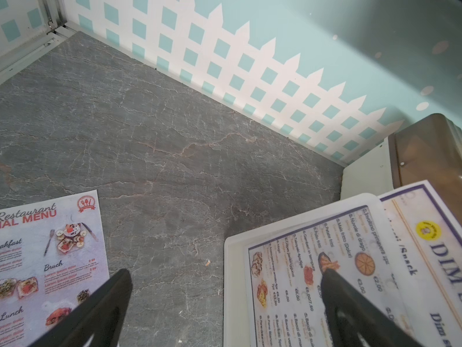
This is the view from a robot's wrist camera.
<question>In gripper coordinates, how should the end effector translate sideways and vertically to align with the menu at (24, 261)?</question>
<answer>It's 226 millimeters to the left and 99 millimeters down.</answer>
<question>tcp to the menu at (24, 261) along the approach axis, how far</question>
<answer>The menu at (24, 261): 91 millimeters.</answer>
